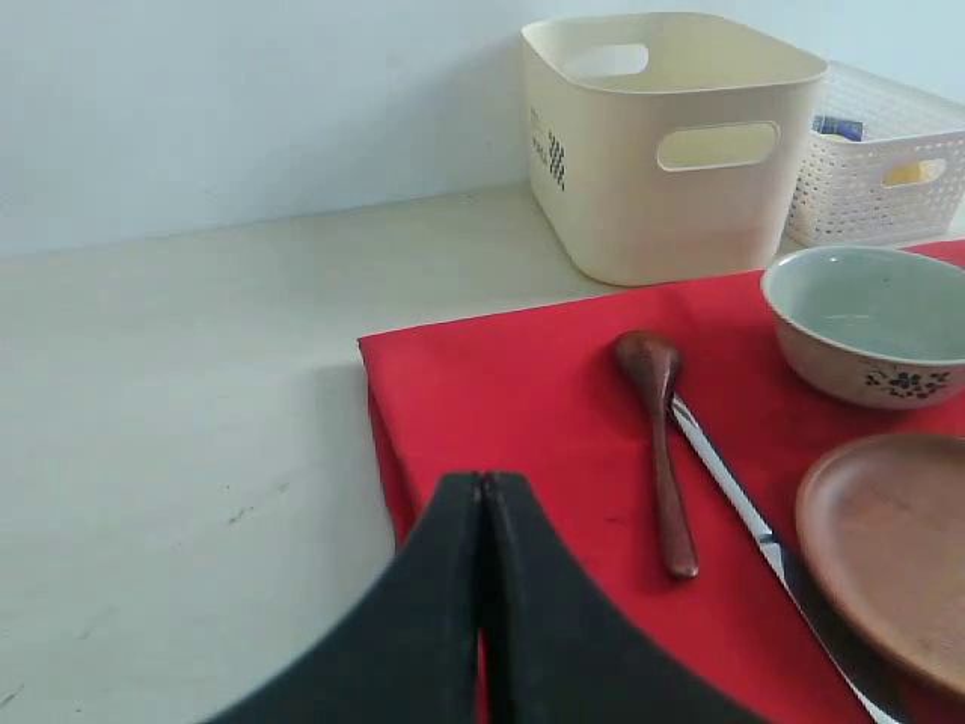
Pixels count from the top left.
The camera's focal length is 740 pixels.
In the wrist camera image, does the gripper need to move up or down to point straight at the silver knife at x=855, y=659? down
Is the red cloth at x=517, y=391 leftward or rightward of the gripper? right
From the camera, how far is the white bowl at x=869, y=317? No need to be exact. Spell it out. forty-six centimetres
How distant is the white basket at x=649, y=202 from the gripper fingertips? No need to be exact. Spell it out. forty centimetres
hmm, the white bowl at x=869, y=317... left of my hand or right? right
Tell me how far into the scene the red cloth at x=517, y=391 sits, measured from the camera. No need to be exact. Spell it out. forty-three centimetres
